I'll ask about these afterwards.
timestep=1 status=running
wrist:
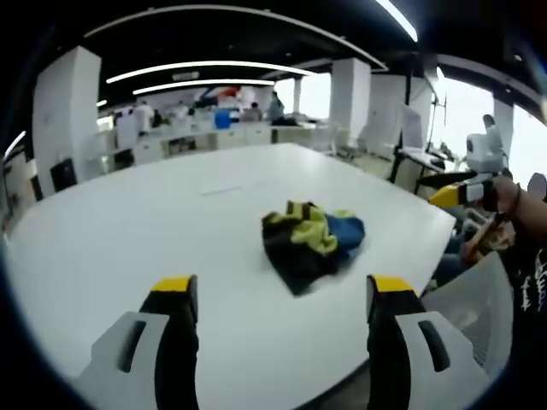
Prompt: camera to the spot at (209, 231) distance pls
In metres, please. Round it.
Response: 0.4 m

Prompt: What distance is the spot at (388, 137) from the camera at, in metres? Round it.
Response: 3.9 m

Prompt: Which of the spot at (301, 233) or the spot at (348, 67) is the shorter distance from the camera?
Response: the spot at (301, 233)

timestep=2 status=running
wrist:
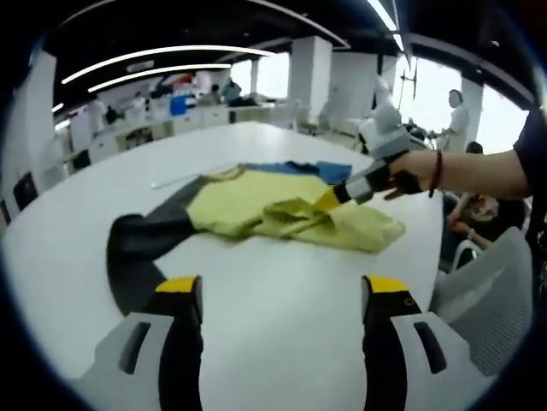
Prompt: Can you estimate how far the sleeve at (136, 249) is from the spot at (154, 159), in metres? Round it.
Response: 0.5 m

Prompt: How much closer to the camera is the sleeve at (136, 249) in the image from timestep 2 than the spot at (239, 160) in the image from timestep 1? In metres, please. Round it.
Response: 0.7 m

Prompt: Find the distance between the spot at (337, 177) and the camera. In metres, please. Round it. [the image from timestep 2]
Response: 0.5 m

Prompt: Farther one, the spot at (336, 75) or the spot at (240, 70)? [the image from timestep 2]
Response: the spot at (240, 70)

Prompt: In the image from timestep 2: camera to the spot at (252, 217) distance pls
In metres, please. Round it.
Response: 0.3 m

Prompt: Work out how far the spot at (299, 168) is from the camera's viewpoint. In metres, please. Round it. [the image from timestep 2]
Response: 0.5 m

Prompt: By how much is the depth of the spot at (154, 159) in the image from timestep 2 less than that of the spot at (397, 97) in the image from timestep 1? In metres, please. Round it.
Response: 2.8 m

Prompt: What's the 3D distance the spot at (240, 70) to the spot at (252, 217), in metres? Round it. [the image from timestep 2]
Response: 6.9 m

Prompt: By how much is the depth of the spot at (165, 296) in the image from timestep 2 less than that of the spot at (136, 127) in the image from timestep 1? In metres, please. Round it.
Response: 1.5 m

